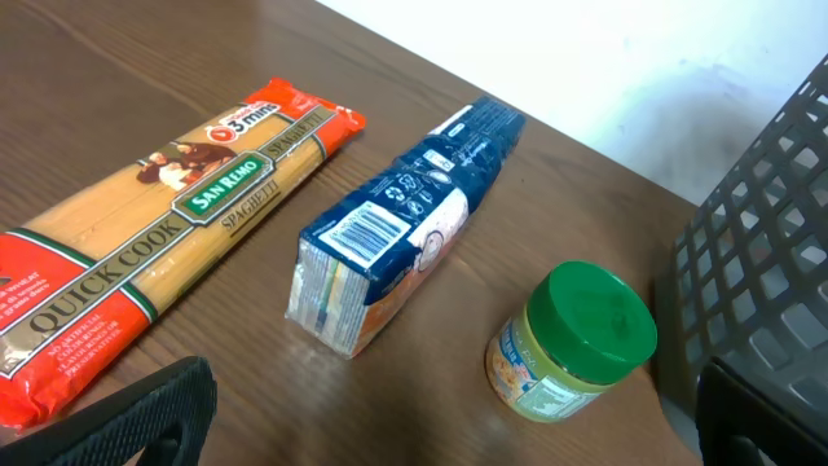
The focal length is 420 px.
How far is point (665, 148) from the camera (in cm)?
53.7
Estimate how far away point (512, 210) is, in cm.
41.5
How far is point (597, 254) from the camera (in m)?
0.41
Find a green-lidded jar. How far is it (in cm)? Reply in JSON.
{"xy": [564, 350], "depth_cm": 21.6}
